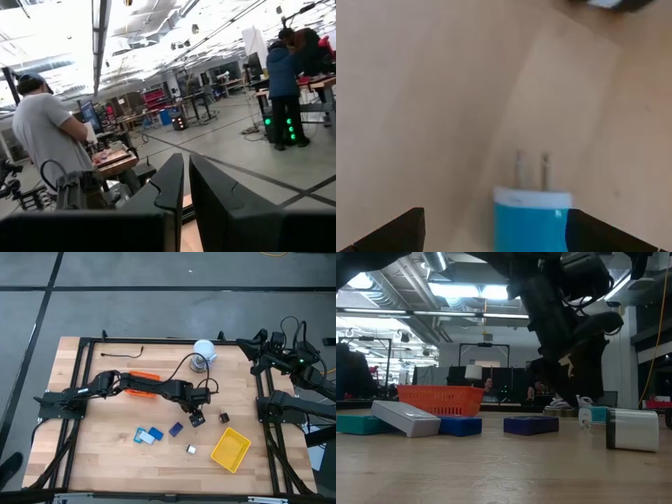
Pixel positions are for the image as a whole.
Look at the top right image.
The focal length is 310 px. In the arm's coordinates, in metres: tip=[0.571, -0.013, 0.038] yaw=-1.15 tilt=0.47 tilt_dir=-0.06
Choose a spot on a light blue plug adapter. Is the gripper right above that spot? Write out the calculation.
Light blue plug adapter: pixel (532, 234)
Where the gripper would land: (469, 213)
Gap right in the picture ~ 0.018 m
Gap up in the picture ~ -0.006 m
Picture right, in the arm's axes = (cos(yaw), sin(yaw)) = (cos(-1.15), sin(-1.15)) = (0.408, -0.913)
Picture up, in the arm's axes = (-sin(yaw), cos(yaw)) = (0.913, 0.408)
Move = gap right * picture right + gap up * picture up = 0.018 * (0.408, -0.913) + (-0.006) * (0.913, 0.408) = (0.002, -0.019) m
New position = tip + move = (0.571, -0.013) + (0.002, -0.019) = (0.573, -0.032) m
Length of the move = sqrt(0.002**2 + (-0.019)**2) = 0.019 m
Lined up (within 0.02 m)? 0.019 < 0.02, so yes
